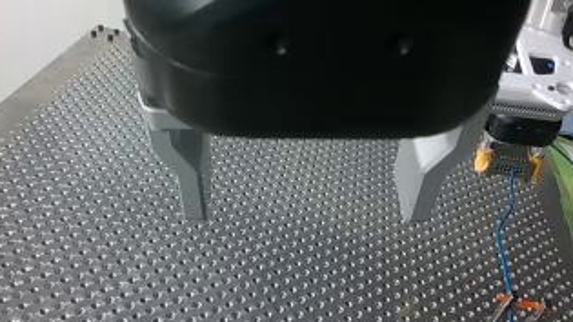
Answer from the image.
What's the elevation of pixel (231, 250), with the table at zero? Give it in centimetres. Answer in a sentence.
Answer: Its height is 0.0 cm.
